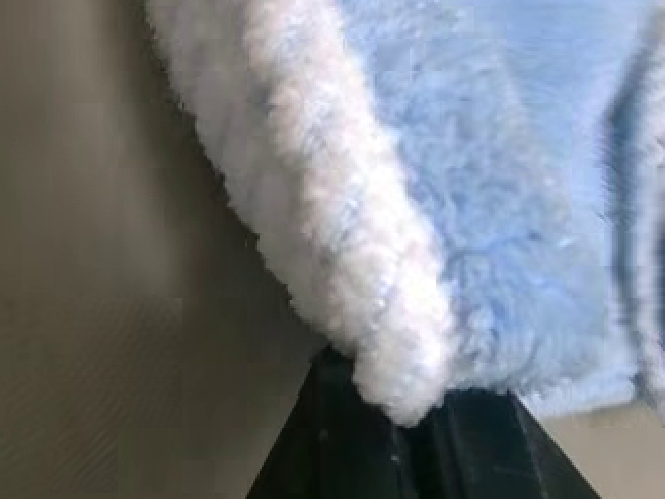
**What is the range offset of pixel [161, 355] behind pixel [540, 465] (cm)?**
about 2.3 cm

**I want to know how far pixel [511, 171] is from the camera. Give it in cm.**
about 8.5 cm

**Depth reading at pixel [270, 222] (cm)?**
about 7.6 cm

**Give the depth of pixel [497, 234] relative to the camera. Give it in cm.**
about 8.1 cm

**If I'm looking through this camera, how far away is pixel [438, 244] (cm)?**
about 7.6 cm

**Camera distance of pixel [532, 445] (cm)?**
about 7.0 cm

